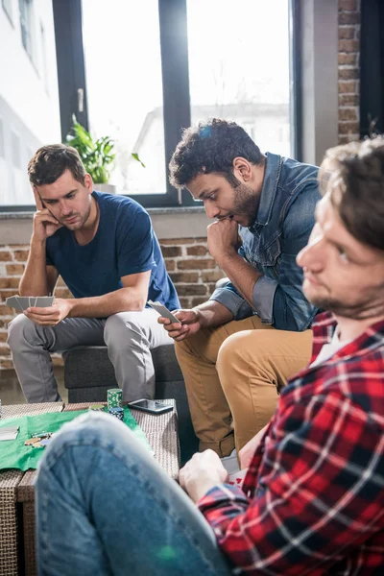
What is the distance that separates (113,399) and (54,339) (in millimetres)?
779

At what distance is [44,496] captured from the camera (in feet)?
2.29

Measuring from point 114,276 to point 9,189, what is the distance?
150 cm

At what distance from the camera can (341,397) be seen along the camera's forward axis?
1.97 feet

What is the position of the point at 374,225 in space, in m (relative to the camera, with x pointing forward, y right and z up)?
(0.64, 0.21, 0.07)

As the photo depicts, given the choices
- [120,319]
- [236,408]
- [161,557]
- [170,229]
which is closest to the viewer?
[161,557]

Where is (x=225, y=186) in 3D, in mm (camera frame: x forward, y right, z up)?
(1838, 112, 343)

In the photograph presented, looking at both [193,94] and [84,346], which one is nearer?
[84,346]

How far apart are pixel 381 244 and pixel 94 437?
432 mm

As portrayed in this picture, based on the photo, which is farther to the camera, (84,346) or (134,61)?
(134,61)

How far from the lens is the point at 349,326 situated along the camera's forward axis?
2.40ft

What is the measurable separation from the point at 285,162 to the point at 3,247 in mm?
2104

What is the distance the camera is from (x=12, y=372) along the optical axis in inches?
135

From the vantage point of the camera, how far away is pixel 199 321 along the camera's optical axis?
2018 mm

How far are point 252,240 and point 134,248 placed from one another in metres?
0.59

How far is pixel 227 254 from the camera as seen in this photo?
1.92 meters

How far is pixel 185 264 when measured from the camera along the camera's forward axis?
11.2 feet

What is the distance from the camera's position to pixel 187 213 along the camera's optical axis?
334 cm

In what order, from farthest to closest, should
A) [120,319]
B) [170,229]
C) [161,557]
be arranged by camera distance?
[170,229] → [120,319] → [161,557]

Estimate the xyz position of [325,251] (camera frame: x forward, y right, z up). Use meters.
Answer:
(0.70, 0.17, 0.05)

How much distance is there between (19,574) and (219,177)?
128 centimetres

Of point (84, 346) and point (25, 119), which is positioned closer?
point (84, 346)

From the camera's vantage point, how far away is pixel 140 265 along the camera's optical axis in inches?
92.0
